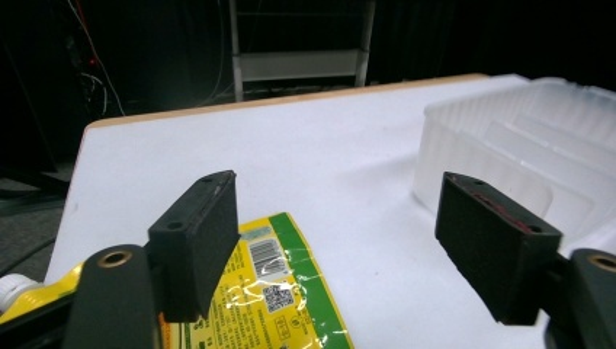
Prompt: Is it the case that the pouch at (276, 290) is closer to the camera than the spot at pixel (207, 89)?
Response: Yes

Prompt: farther from camera: the spot at pixel (388, 167) than the spot at pixel (169, 22)?
Response: No

Prompt: Is the separation between the spot at pixel (55, 262) and the camera under 7 inches?
Response: No

Prompt: Which is further off, the spot at pixel (542, 85) or the spot at pixel (371, 234)?
Response: The spot at pixel (542, 85)

Prompt: Estimate how far from the lens the spot at pixel (586, 167) is.
Response: 11.7 inches

Prompt: how far is the pouch at (276, 290) from the spot at pixel (388, 167) in real life
Response: 8.8 inches

